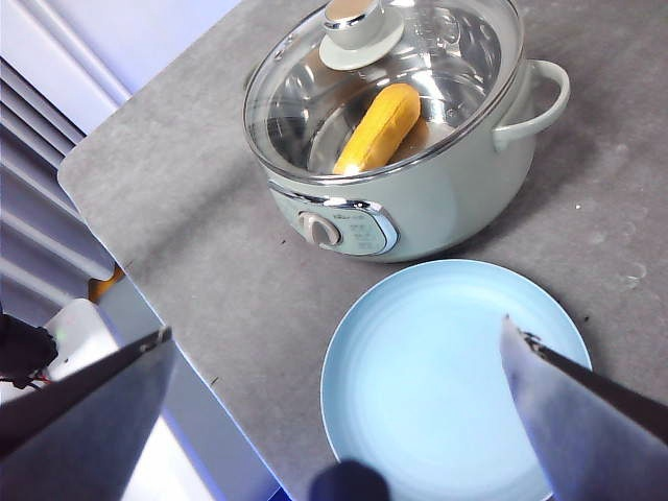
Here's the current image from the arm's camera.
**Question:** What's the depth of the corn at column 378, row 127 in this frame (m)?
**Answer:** 0.429

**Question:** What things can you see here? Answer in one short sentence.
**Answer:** I can see a pale green pot with a glass lid, a yellow corn-like item inside it, a light blue plate and a grey tabletop.

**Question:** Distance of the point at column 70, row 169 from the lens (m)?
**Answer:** 0.742

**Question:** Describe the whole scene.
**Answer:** A pale green electric pot with a clear glass lid sits on a grey tabletop, with a long yellow item that looks like corn inside. An empty light blue plate lies in front of it. Two gripper fingers reach in from the sides of the view.

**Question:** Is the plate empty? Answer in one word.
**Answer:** Yes

